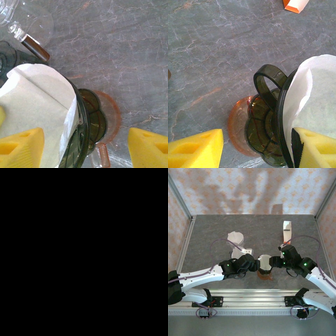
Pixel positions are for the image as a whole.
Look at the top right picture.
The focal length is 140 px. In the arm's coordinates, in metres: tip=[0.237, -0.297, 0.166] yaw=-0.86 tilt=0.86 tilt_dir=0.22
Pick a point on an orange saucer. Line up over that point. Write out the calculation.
Orange saucer: pixel (236, 127)
Going straight down, the gripper lands at: (213, 129)
Error right in the image: about 0.039 m
Error up in the image: about 0.002 m
Image right, in the arm's axes = (cos(yaw), sin(yaw)) = (cos(-0.86), sin(-0.86)) = (0.652, -0.758)
Image up, in the arm's axes = (-sin(yaw), cos(yaw)) = (0.758, 0.652)
Move = error right * image right + error up * image up = 0.039 * (0.652, -0.758) + 0.002 * (0.758, 0.652) = (0.027, -0.028) m
Target = tip + move = (0.237, -0.297) + (0.027, -0.028) = (0.264, -0.325) m
Length of the move = sqrt(0.027^2 + (-0.028)^2) = 0.039 m
Already lined up (within 0.02 m)? 0.039 >= 0.02, so no
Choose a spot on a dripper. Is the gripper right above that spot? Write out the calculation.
Dripper: pixel (265, 119)
Going straight down, the gripper lands at: (213, 129)
Error right in the image: about 0.046 m
Error up in the image: about 0.013 m
Image right, in the arm's axes = (cos(yaw), sin(yaw)) = (cos(-0.86), sin(-0.86)) = (0.652, -0.758)
Image up, in the arm's axes = (-sin(yaw), cos(yaw)) = (0.758, 0.652)
Move = error right * image right + error up * image up = 0.046 * (0.652, -0.758) + 0.013 * (0.758, 0.652) = (0.040, -0.026) m
Target = tip + move = (0.237, -0.297) + (0.040, -0.026) = (0.277, -0.323) m
Length of the move = sqrt(0.040^2 + (-0.026)^2) = 0.048 m
Lined up (within 0.02 m)? 0.048 >= 0.02, so no
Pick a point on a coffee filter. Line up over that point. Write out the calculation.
Coffee filter: pixel (327, 98)
Going straight down, the gripper lands at: (213, 129)
Error right in the image: about 0.080 m
Error up in the image: about 0.031 m
Image right, in the arm's axes = (cos(yaw), sin(yaw)) = (cos(-0.86), sin(-0.86)) = (0.652, -0.758)
Image up, in the arm's axes = (-sin(yaw), cos(yaw)) = (0.758, 0.652)
Move = error right * image right + error up * image up = 0.080 * (0.652, -0.758) + 0.031 * (0.758, 0.652) = (0.076, -0.040) m
Target = tip + move = (0.237, -0.297) + (0.076, -0.040) = (0.313, -0.337) m
Length of the move = sqrt(0.076^2 + (-0.040)^2) = 0.086 m
Already lined up (within 0.02 m)? 0.086 >= 0.02, so no
